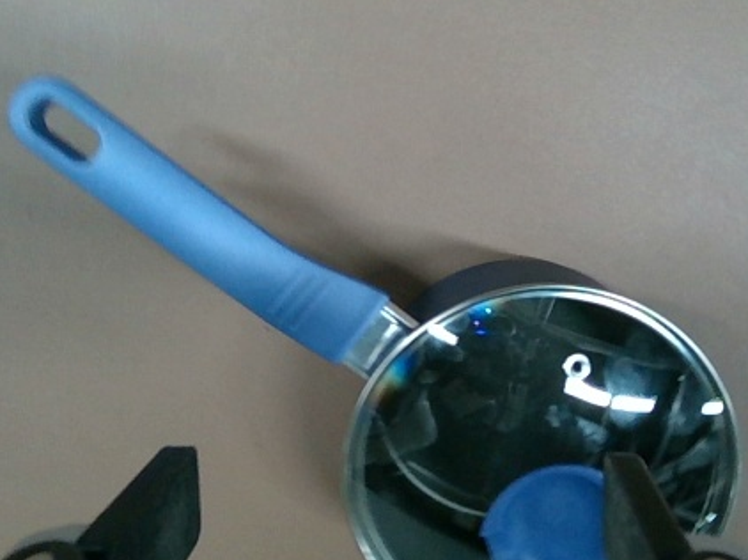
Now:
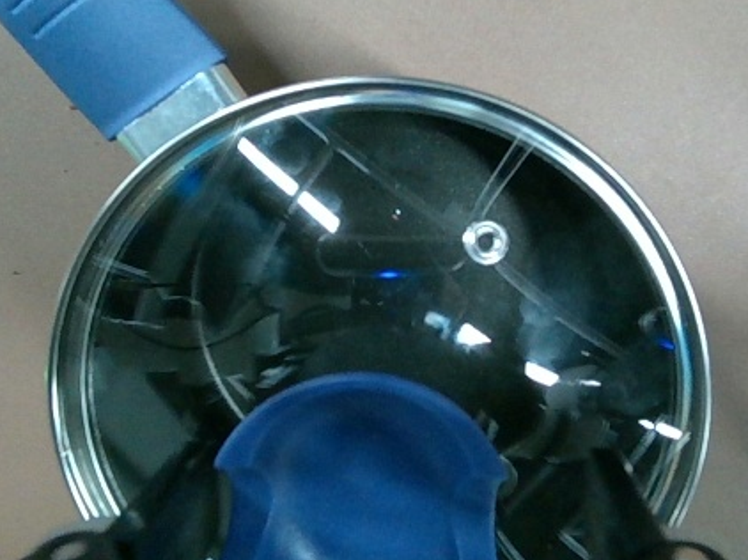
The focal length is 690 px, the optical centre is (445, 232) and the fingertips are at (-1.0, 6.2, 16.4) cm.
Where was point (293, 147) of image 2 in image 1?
[451, 345]
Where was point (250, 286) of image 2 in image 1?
[447, 433]
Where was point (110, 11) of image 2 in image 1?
[329, 301]
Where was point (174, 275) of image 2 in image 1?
[396, 436]
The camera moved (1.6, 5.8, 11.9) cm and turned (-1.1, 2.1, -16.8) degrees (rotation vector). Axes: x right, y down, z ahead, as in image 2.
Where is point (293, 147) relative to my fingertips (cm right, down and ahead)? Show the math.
Same point in image 1: (451, 345)
Lens distortion: small
With the camera's turn undone = (451, 345) rotated by (1.1, -2.1, 16.8) degrees = (395, 325)
Disparity in y = 325 - 147 = 178 px
Pixels from centre = 325 - 232 = 93 px
Depth = (focal length * move down - pixels from centre * move ahead) / disparity = (690 * 5.8 - 93 * 11.9) / 178 = (4002 - 1106.7) / 178 = 2895.3 / 178 = 16.3 cm
Right of the camera = (x - centre x) * depth / focal length = (293 - 445) * 16.3 / 690 = -3.6 cm
Down from the camera = (y - centre y) * depth / focal length = (147 - 232) * 16.3 / 690 = -2.0 cm
Offset = (right, down, depth) - fingertips = (-3.6, -2.0, 16.3) - (-1.0, 6.2, 16.4) = (-2.6, -8.2, -0.1) cm
If I closed now, would that point be between the fingertips? no
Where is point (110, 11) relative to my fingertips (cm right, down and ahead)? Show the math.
Same point in image 1: (329, 301)
Lens distortion: small
With the camera's turn undone = (329, 301) rotated by (1.1, -2.1, 16.8) degrees = (290, 248)
Disparity in y = 248 - 11 = 237 px
Pixels from centre = 248 - 232 = 16 px
Depth = (focal length * move down - pixels from centre * move ahead) / disparity = (690 * 5.8 - 16 * 11.9) / 237 = (4002 - 190.4) / 237 = 3811.6 / 237 = 16.1 cm
Right of the camera = (x - centre x) * depth / focal length = (110 - 445) * 16.1 / 690 = -7.8 cm
Down from the camera = (y - centre y) * depth / focal length = (11 - 232) * 16.1 / 690 = -5.2 cm
Offset = (right, down, depth) - fingertips = (-7.8, -5.2, 16.1) - (-1.0, 6.2, 16.4) = (-6.8, -11.4, -0.3) cm
If I closed now, would that point be between the fingertips? no
